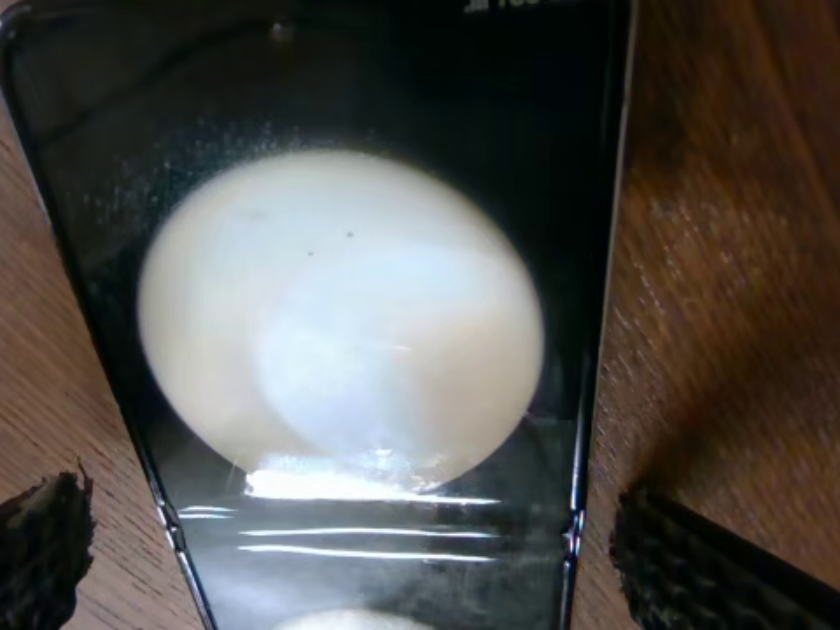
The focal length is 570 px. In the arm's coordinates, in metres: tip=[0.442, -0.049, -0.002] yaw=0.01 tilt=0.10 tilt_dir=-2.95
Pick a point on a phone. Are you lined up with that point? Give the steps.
Phone: pixel (471, 88)
Going straight down, the gripper lands at: (360, 508)
Error right in the picture ~ 0.013 m
Error up in the picture ~ 0.067 m
Picture right, in the arm's axes = (cos(yaw), sin(yaw)) = (cos(0.01), sin(0.01)) = (1.000, 0.010)
Picture up, in the arm's axes = (-sin(yaw), cos(yaw)) = (-0.010, 1.000)
Move = error right * picture right + error up * picture up = 0.013 * (1.000, 0.010) + 0.067 * (-0.010, 1.000) = (0.012, 0.067) m
Goal = tip + move = (0.442, -0.049) + (0.012, 0.067) = (0.454, 0.018) m
Distance to move = sqrt(0.012**2 + 0.067**2) = 0.068 m
Lined up (within 0.02 m)? 0.068 >= 0.02, so no
